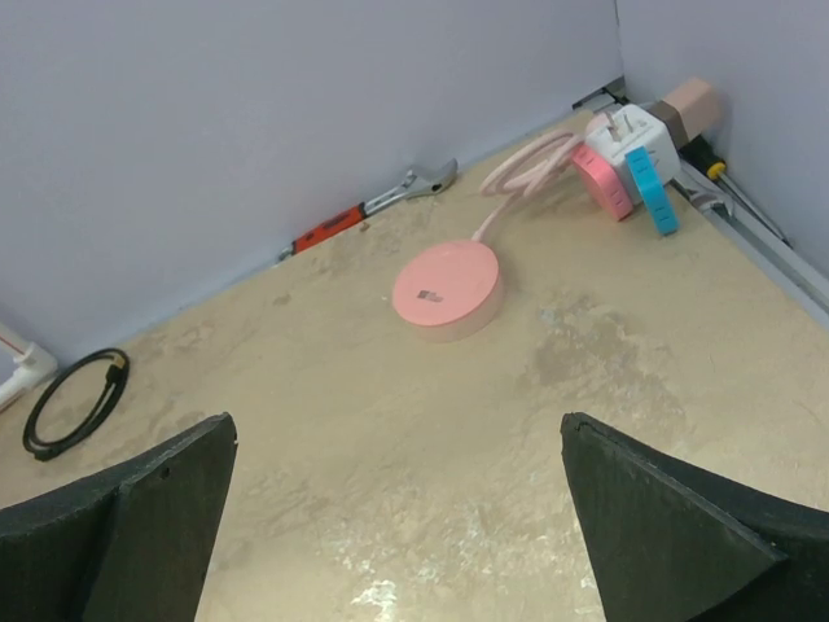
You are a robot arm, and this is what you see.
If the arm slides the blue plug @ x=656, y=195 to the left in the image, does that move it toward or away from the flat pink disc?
Toward

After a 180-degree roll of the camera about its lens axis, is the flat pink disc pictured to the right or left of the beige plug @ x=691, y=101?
Right

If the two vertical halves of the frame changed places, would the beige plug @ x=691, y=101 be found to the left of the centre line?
Yes

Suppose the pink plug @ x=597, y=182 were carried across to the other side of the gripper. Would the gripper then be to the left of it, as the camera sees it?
No

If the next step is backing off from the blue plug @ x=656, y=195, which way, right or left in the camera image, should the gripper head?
Left

